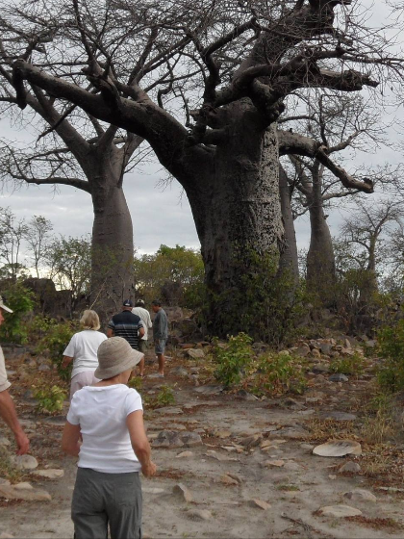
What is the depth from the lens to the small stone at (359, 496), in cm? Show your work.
Edge pixels: (343, 497), (376, 497)
Real size across the line of sight: about 22.3 cm
Size in the image = 376 - 343 = 33 px
Focal length: about 720 px
Depth = focal length * real size / size in the image = 720 * 22.3 / 33 = 486.5 cm
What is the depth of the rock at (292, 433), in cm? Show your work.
Edge pixels: (271, 431), (309, 436)
Real size across the line of sight: about 35.9 cm
Size in the image = sqrt((309 - 271)^2 + (436 - 431)^2) = 38 px
Depth = focal length * real size / size in the image = 720 * 35.9 / 38 = 680.2 cm
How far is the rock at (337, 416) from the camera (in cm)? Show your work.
Edge pixels: (322, 415), (356, 417)
Real size across the line of sight: about 34.6 cm
Size in the image = sqrt((356 - 322)^2 + (417 - 415)^2) = 34 px
Depth = focal length * real size / size in the image = 720 * 34.6 / 34 = 732.7 cm
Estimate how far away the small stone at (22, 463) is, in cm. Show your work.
Edge pixels: (10, 462), (38, 462)
Real size across the line of sight: about 20.7 cm
Size in the image = 38 - 10 = 28 px
Depth = focal length * real size / size in the image = 720 * 20.7 / 28 = 532.3 cm
